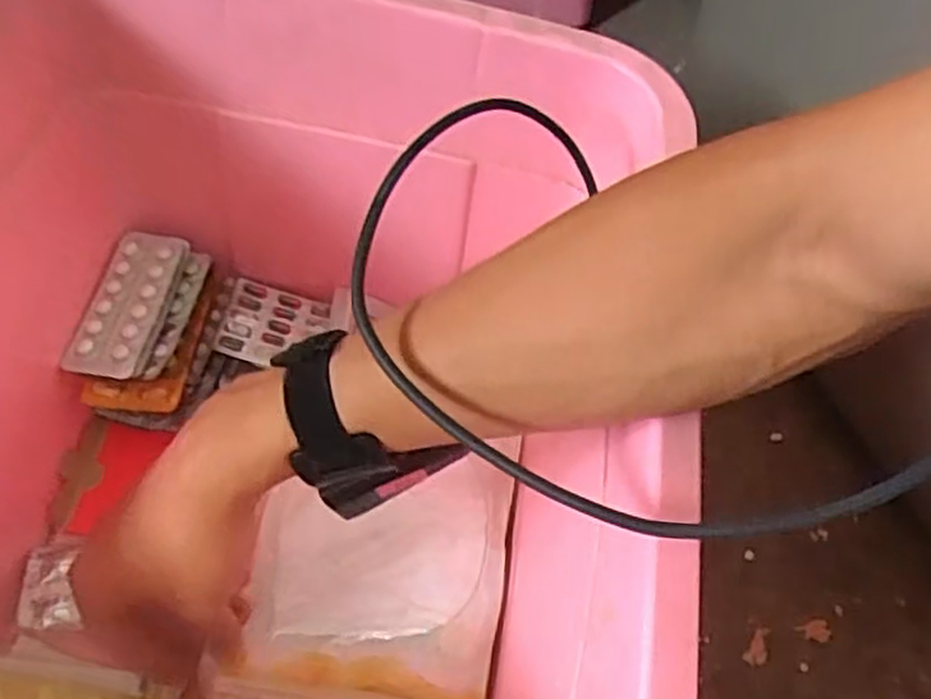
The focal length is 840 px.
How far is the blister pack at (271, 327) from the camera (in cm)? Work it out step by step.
Opposite edges: (227, 296), (330, 328)
Actual size ≈ 7.0 cm
Size in the image = √((330 − 227)² + (328 − 296)²) = 108 px
Depth = focal length × actual size ÷ size in the image = 840 × 7.0 ÷ 108 = 54.4 cm
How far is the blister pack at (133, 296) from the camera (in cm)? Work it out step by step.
Opposite edges: (164, 235), (95, 376)
Actual size ≈ 9.2 cm
Size in the image = √((164 − 95)² + (376 − 235)²) = 157 px
Depth = focal length × actual size ÷ size in the image = 840 × 9.2 ÷ 157 = 49.2 cm
